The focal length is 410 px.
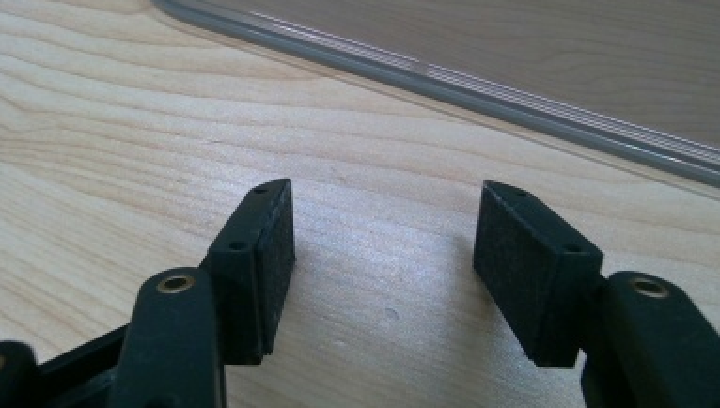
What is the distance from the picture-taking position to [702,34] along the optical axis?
154 mm

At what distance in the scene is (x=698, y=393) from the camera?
4.8cm

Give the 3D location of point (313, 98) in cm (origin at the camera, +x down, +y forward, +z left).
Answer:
(-3.5, 13.5, 1.6)

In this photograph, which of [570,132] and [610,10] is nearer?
[570,132]

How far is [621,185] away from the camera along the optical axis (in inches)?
4.76

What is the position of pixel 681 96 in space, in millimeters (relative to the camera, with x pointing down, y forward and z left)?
(-36, 138, -108)

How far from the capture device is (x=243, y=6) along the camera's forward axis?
0.16 meters

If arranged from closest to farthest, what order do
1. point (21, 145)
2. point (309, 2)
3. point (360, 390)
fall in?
point (360, 390)
point (21, 145)
point (309, 2)

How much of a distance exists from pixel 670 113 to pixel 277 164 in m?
0.13

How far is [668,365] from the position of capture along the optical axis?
52 mm

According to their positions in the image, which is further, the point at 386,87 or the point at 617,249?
the point at 386,87

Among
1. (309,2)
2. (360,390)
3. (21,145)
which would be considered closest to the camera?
(360,390)

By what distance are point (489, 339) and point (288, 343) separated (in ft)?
0.16

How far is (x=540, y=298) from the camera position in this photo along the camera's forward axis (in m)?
0.07

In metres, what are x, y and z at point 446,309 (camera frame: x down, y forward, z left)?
(0.026, 0.102, -0.021)

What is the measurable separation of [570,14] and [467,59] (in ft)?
0.17

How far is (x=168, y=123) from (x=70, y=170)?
31 mm

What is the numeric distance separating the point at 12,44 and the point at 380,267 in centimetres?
15.8

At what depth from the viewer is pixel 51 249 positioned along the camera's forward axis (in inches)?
4.22

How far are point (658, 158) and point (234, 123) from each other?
132mm

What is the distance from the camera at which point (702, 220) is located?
0.12 m

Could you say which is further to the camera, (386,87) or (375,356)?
(386,87)

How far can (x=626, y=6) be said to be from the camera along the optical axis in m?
0.16
